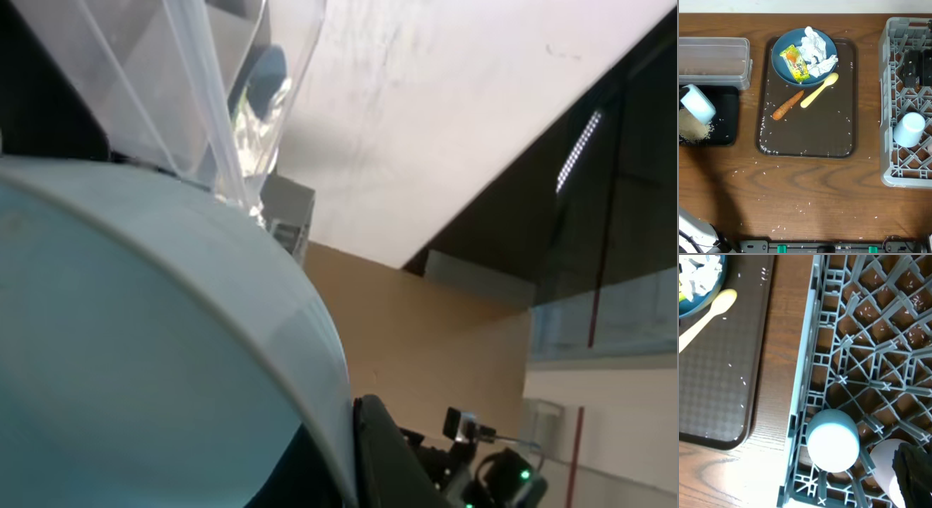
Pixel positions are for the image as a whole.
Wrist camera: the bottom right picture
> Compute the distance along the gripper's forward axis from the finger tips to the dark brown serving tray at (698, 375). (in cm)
31.2 centimeters from the fingertips.
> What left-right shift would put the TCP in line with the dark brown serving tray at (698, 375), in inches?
6.0 inches to the left, roughly.
